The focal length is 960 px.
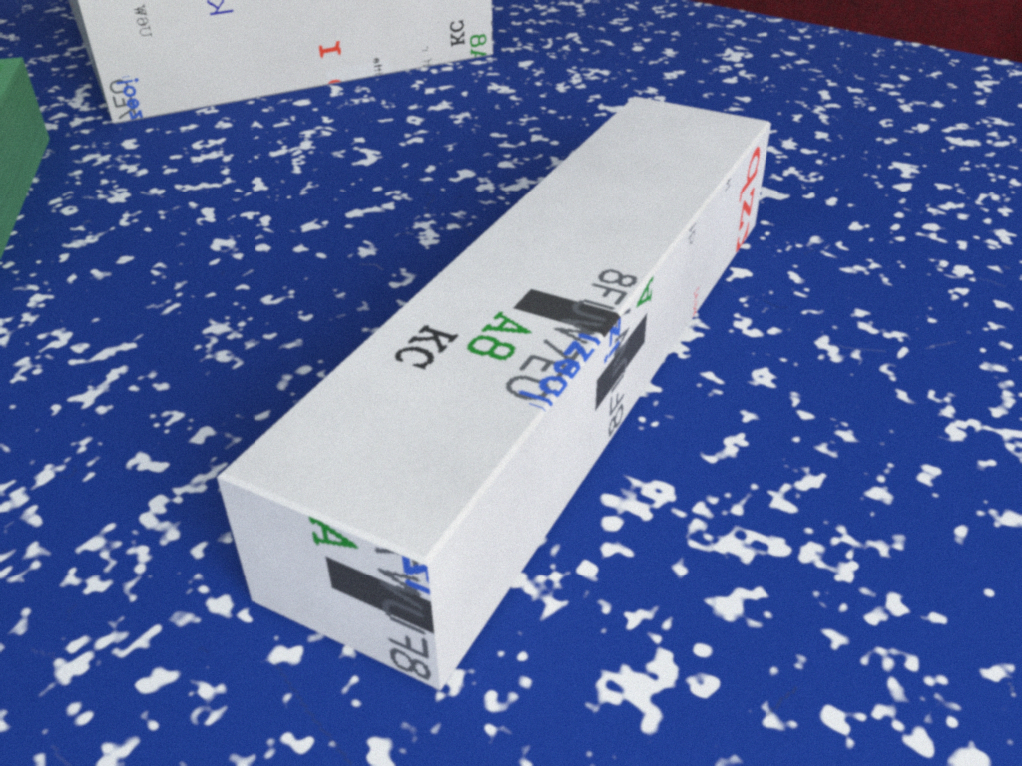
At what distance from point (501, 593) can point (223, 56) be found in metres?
0.27

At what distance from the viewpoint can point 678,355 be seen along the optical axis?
245mm

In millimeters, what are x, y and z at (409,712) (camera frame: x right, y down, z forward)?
(-17, 57, 166)

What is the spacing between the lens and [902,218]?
0.30 m

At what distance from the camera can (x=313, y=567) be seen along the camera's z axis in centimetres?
16.5

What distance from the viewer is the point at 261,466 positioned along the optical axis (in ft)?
0.54

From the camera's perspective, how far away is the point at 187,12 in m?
0.35

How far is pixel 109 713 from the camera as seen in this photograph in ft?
0.55

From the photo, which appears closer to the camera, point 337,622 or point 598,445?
point 337,622

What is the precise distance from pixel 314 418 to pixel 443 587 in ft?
0.13

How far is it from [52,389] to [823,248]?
0.21 m

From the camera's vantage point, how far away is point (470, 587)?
0.17 meters

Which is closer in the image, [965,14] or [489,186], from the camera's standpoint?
[489,186]

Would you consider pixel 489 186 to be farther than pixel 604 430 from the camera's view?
Yes

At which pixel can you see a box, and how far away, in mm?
(492, 392), 179 mm

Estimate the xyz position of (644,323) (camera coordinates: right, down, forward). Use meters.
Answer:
(0.030, -0.013, 0.217)

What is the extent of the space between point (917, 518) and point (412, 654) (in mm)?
108

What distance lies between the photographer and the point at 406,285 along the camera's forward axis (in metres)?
0.27
